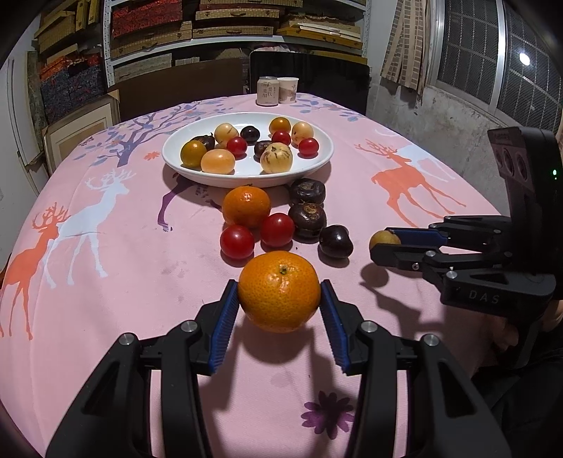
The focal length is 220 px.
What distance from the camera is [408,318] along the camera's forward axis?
0.15 m

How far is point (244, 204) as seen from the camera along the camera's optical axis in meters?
0.19

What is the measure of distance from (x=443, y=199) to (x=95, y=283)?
1.568 ft

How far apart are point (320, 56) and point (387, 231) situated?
1583 millimetres

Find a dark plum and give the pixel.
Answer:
(336, 241)

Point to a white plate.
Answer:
(318, 159)

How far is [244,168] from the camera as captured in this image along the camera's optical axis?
11.06 inches

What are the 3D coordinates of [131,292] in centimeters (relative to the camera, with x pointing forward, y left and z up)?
(15.1, 12.7, -5.2)

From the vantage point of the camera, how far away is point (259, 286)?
10.5cm

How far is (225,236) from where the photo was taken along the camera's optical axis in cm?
17.7

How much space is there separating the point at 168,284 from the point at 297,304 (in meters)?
0.12

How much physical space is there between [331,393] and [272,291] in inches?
3.30

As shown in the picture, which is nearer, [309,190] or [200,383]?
[200,383]

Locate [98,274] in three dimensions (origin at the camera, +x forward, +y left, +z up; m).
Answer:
(0.155, 0.176, -0.042)

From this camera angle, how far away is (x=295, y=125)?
0.33 m

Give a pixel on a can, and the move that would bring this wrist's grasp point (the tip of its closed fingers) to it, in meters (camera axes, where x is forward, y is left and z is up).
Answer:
(267, 91), offset (0.397, 0.029, 0.440)

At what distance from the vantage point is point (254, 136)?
0.33 metres

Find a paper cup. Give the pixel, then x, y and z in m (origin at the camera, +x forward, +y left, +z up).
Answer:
(289, 90), at (0.558, -0.033, 0.431)

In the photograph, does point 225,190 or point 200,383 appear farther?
point 225,190

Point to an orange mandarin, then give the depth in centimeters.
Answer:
(279,291), 10.2 centimeters

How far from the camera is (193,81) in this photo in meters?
1.04

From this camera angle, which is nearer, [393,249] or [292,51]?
[393,249]
